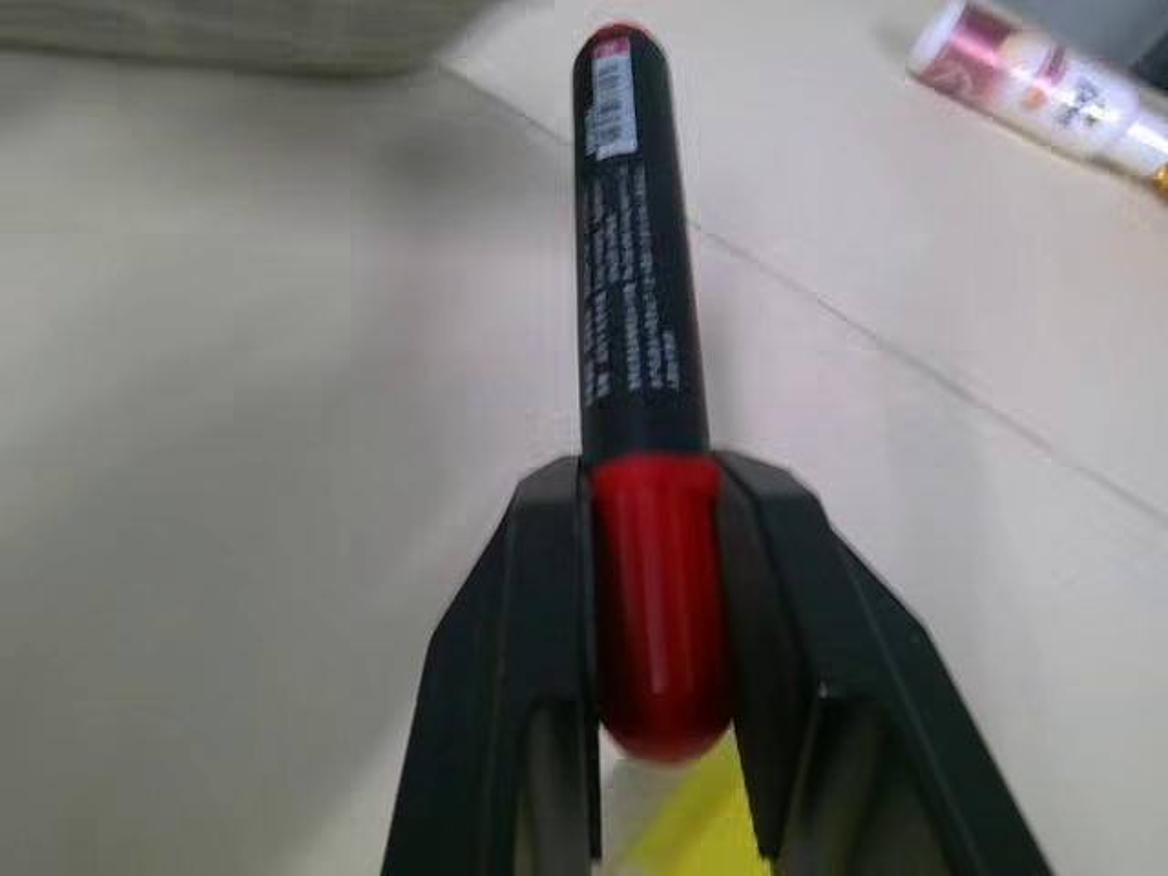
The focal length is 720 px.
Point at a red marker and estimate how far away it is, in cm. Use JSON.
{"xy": [663, 657], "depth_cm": 7.3}
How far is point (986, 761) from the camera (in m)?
0.057
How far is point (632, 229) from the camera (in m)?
0.102
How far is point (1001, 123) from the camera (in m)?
0.403
